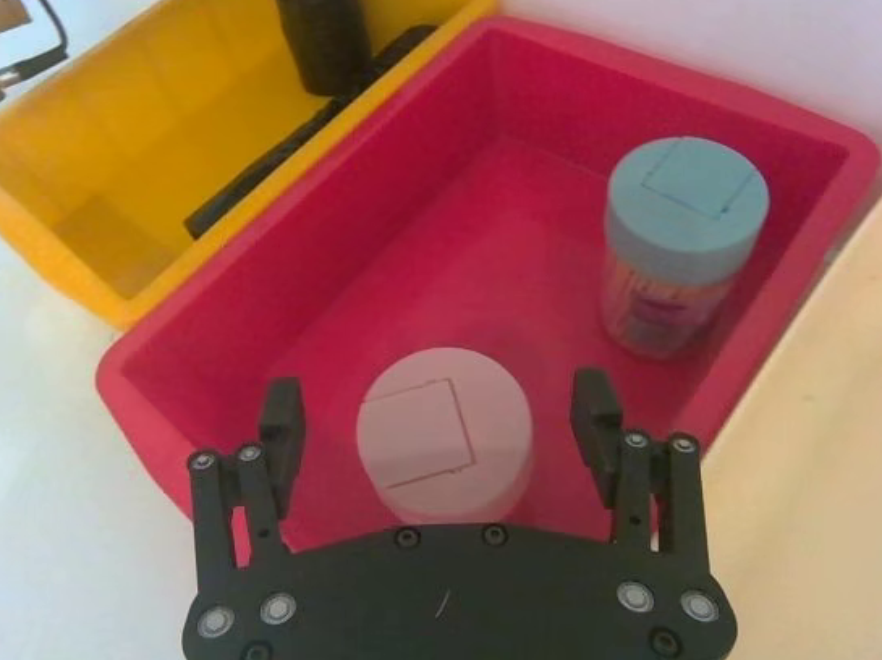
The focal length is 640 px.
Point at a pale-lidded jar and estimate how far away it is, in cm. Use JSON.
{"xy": [442, 437], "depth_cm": 17.7}
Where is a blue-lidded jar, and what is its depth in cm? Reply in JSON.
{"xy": [683, 232], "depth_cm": 20.3}
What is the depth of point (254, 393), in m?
0.290
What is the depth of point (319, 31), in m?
0.361
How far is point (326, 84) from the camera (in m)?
0.395
